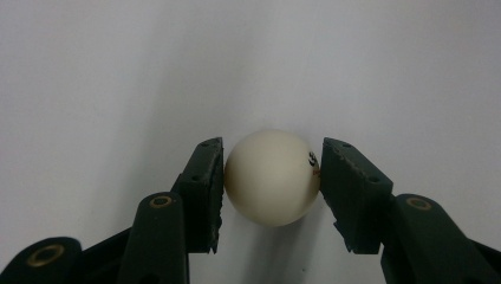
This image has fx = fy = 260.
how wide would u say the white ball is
0.033 m
